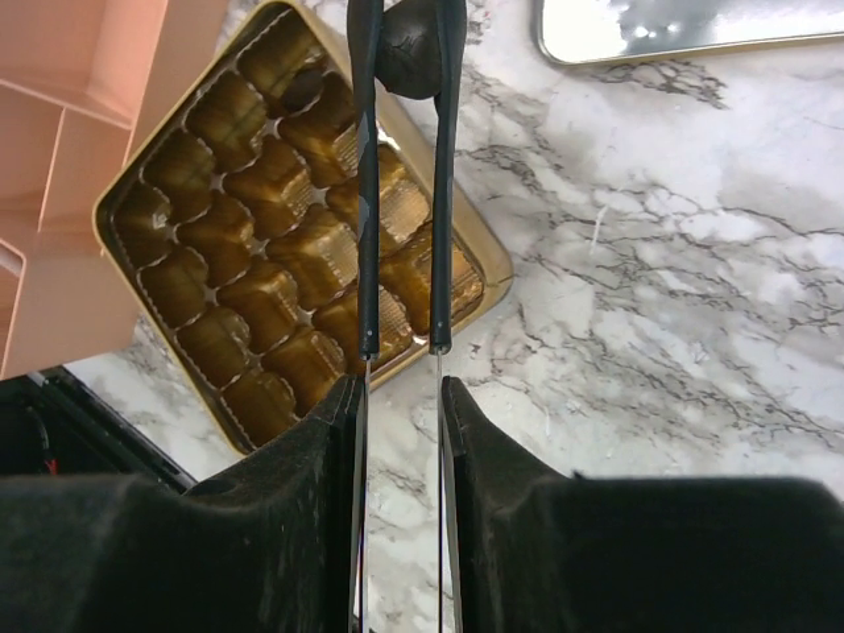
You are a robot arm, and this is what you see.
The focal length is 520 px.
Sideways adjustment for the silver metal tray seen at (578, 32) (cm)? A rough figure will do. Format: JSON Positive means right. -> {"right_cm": 8}
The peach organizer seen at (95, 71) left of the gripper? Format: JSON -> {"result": true}
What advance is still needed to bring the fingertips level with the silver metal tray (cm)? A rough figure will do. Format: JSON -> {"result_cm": 19}
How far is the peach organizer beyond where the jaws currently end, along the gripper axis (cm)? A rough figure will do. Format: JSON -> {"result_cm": 24}
